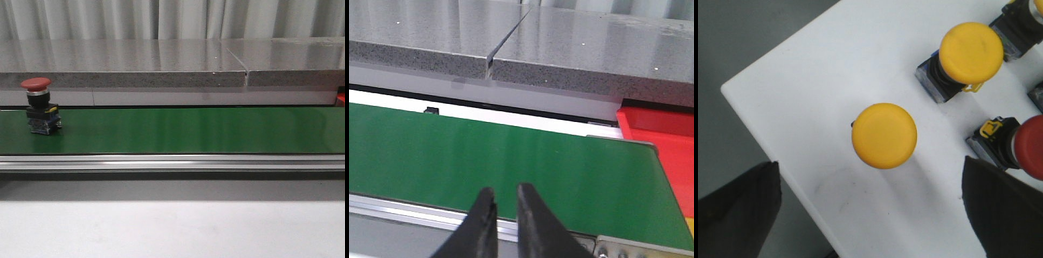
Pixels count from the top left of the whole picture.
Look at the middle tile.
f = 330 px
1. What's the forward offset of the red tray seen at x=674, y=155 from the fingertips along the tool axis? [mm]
342 millimeters from the fingertips.
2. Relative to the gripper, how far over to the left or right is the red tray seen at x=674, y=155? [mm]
244 millimeters to the right, more or less.
